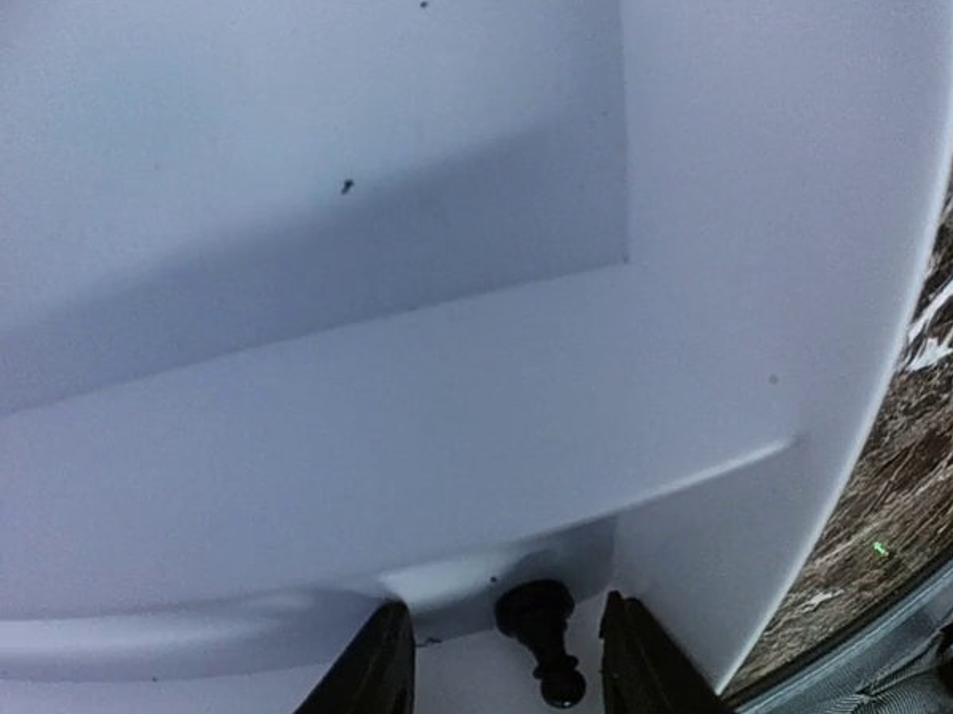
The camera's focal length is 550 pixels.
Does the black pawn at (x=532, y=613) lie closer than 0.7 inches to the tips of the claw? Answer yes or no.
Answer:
Yes
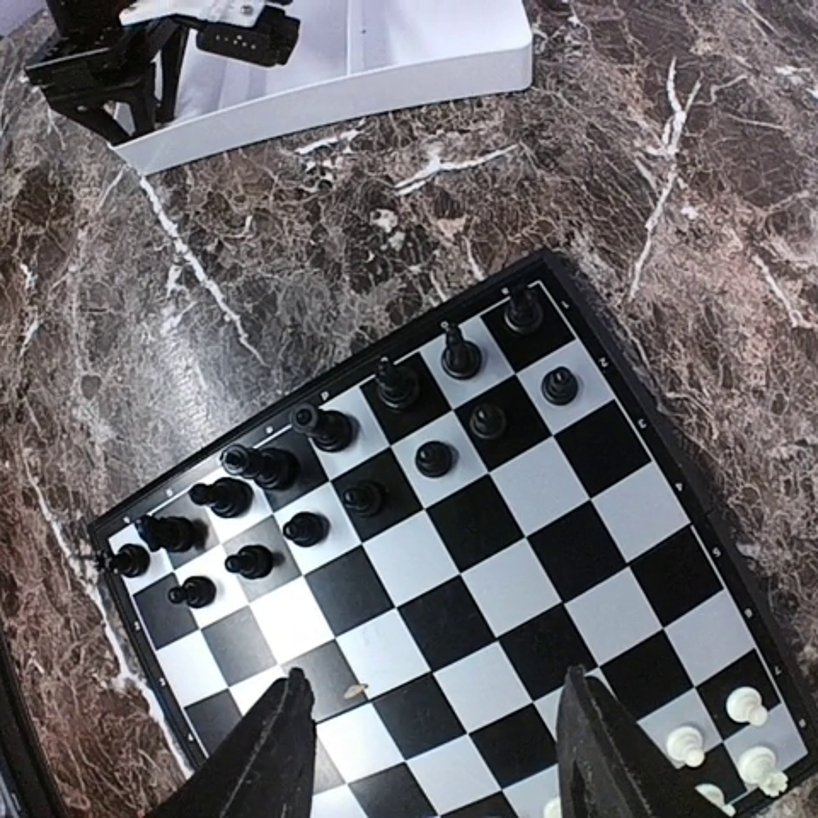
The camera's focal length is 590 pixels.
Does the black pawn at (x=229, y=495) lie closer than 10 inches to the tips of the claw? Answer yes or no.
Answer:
Yes
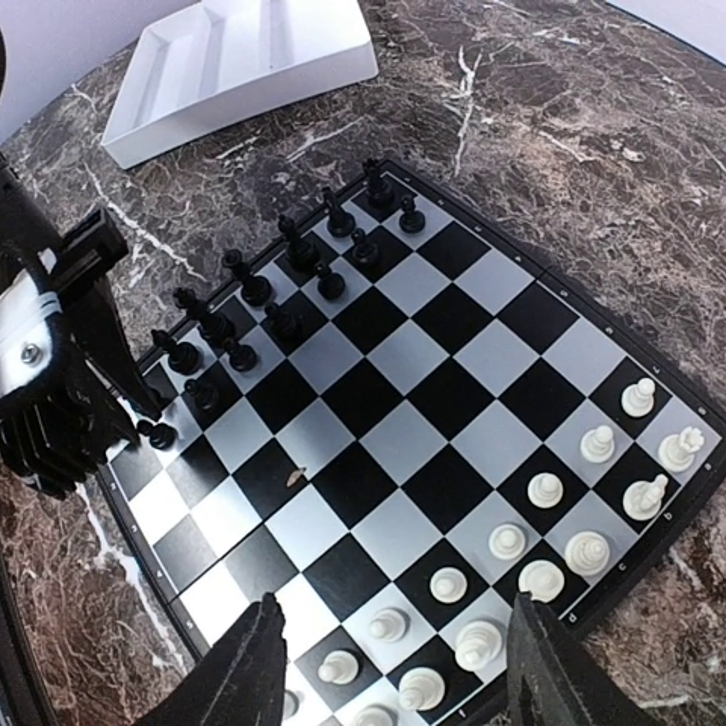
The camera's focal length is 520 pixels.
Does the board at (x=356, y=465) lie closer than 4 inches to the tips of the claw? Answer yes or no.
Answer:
No
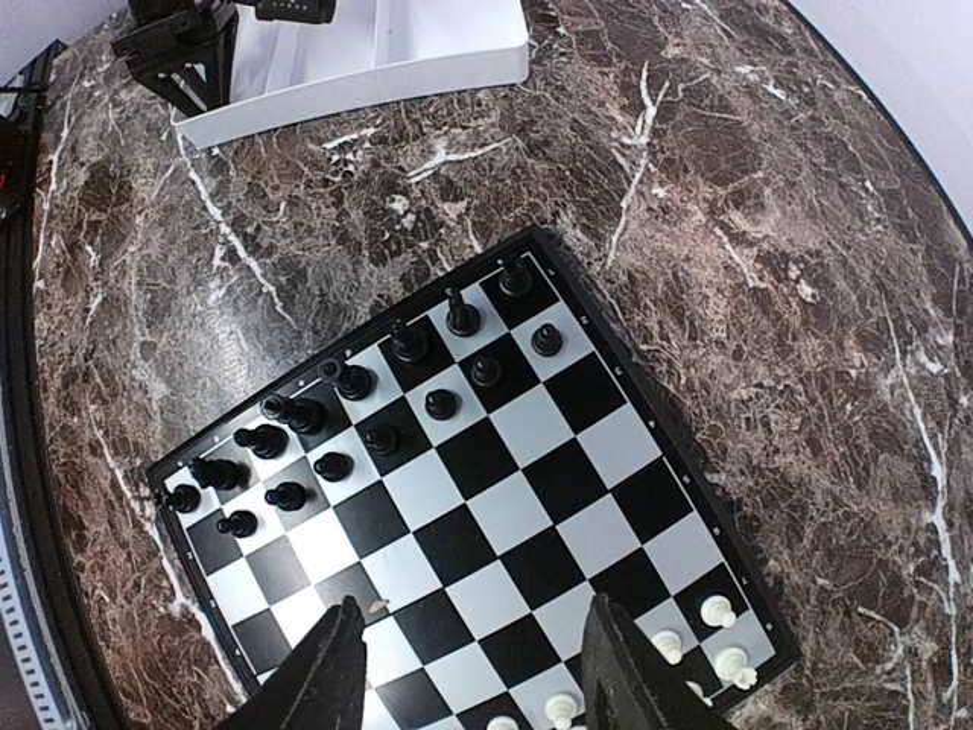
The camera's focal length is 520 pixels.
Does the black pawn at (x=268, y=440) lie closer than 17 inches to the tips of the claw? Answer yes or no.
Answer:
Yes
